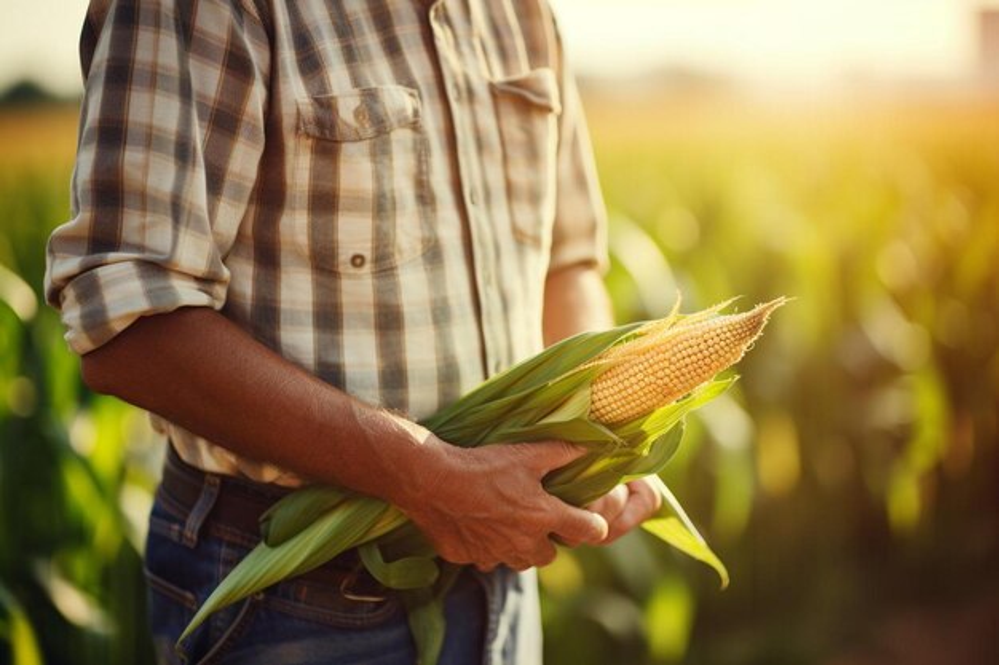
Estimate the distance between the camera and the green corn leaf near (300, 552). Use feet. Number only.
3.9

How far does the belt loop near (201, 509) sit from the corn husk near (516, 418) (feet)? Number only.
0.8

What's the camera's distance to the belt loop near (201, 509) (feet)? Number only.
4.0

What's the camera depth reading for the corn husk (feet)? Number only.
4.0

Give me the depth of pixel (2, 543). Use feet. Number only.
5.8

